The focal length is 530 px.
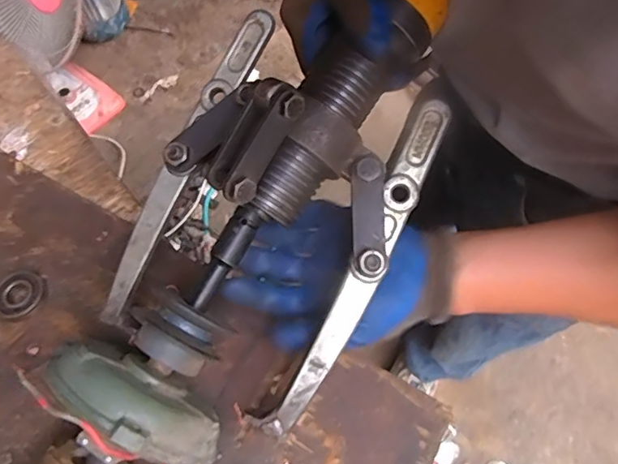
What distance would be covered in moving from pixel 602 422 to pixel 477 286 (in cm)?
106.1

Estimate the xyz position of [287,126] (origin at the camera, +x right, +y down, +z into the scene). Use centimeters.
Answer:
(-1.4, -7.0, 33.6)

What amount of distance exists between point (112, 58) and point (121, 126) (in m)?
0.28

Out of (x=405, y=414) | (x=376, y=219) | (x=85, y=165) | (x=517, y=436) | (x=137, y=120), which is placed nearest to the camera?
(x=376, y=219)

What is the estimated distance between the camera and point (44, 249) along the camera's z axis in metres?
0.46

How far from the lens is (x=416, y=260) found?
0.39 m

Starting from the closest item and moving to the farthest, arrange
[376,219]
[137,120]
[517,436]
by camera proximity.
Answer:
[376,219], [517,436], [137,120]

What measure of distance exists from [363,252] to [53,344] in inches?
10.26

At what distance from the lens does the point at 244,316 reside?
0.44 meters

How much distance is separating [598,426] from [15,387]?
122.6 cm

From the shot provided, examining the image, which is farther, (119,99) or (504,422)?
(119,99)

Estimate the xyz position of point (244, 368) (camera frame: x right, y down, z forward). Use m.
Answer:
(-0.050, 0.104, 0.424)

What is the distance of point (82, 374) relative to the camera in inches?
12.23

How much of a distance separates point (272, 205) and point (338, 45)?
119 mm

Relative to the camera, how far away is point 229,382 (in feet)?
1.37

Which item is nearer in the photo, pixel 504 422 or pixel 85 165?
pixel 85 165

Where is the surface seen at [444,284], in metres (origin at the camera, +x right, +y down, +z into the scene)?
(0.102, 0.037, 0.403)

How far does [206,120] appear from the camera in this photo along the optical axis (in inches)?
14.54

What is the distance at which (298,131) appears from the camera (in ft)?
1.11

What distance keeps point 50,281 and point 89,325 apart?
0.184 ft

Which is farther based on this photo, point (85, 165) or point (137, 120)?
point (137, 120)

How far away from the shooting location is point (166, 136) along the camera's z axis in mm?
1436

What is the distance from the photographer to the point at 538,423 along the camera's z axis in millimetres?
1213
